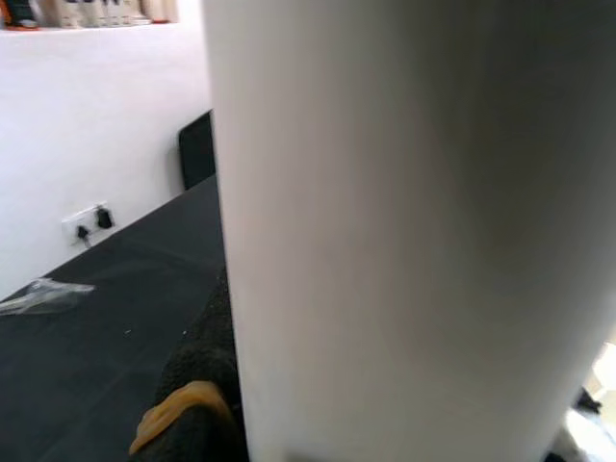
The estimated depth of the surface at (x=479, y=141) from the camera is 1.6 in.
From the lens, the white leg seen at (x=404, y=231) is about 1.8 in away.
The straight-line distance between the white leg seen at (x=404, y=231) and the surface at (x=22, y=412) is 9.3 in.
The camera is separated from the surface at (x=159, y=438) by 2.4 in.
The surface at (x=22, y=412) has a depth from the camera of 7.8 in.
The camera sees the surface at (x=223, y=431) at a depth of 2.6 in.
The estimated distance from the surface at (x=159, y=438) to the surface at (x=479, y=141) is 2.4 in.
